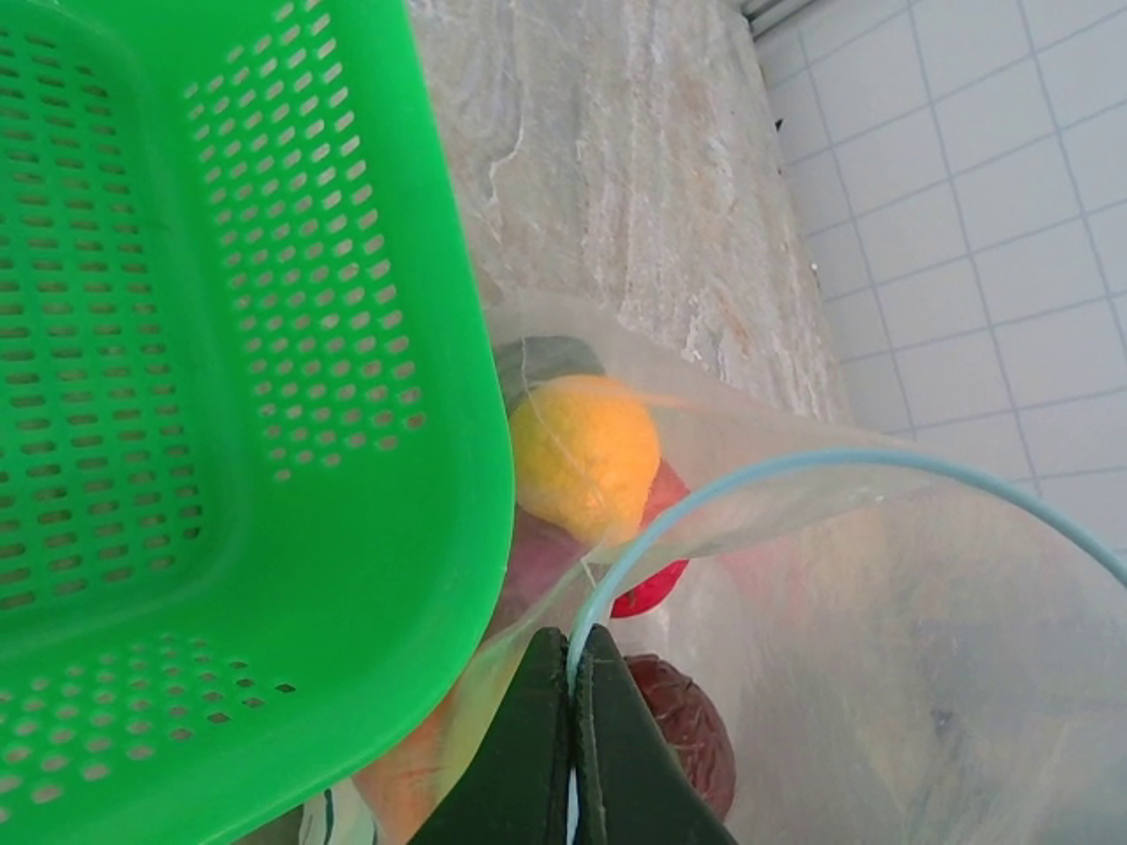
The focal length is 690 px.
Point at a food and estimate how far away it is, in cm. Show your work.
Pixel: (585, 435)
Edge pixels: (578, 376), (596, 544)
Apparent span = sqrt((596 - 578)**2 + (544 - 376)**2) = 169 px
True span ~ 6.3 cm
Distance from the camera = focal length * true span / apparent span = 690 * 6.3 / 169 = 25.7 cm
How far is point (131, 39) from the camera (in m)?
0.221
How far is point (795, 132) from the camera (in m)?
0.710
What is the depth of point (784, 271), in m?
0.589
